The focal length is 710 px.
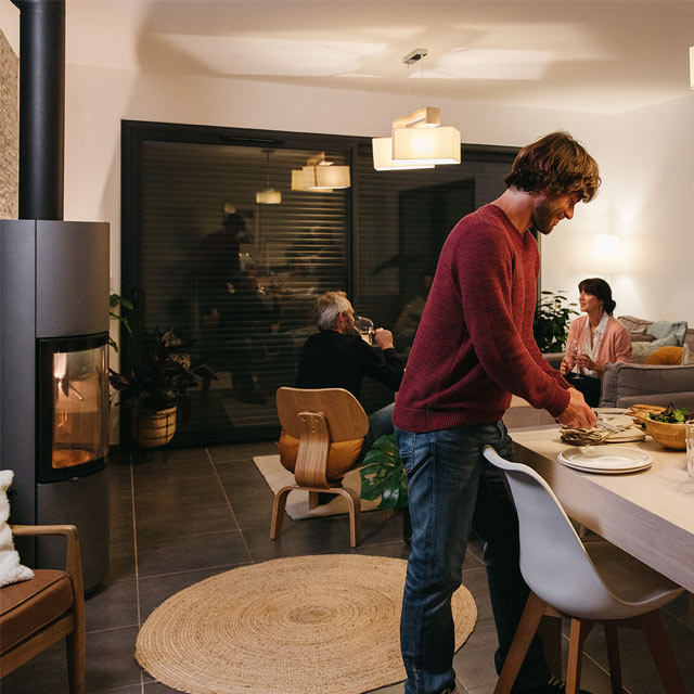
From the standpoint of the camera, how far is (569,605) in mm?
1613

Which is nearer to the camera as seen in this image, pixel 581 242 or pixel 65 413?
pixel 65 413

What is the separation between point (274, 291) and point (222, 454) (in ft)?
4.36

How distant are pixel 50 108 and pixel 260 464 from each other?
271 cm

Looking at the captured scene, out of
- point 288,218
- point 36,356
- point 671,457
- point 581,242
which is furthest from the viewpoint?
point 581,242

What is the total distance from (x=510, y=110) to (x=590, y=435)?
4.85m

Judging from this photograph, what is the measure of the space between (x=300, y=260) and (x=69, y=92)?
2013mm

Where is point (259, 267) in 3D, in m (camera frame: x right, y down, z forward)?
(-0.67, -0.62, 5.49)

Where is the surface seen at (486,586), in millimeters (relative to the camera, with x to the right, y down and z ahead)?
(552, 948, 2814)

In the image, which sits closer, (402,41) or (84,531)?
(84,531)

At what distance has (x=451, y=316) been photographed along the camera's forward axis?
1.71 m

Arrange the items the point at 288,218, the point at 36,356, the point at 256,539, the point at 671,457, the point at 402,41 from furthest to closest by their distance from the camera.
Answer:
the point at 288,218 > the point at 402,41 > the point at 256,539 > the point at 36,356 > the point at 671,457

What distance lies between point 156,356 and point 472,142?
10.5 ft

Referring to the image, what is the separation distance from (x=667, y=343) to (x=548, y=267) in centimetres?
143

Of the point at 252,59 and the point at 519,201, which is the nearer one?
the point at 519,201

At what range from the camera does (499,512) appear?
1903 mm

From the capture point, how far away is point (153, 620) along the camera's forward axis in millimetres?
2574

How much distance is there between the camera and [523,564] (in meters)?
1.73

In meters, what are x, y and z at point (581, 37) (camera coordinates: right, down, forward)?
(1.41, -1.86, 4.26)

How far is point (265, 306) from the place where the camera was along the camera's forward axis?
553 cm

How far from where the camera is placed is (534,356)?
6.35 feet

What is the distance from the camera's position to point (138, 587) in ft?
9.38

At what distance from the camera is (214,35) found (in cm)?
421
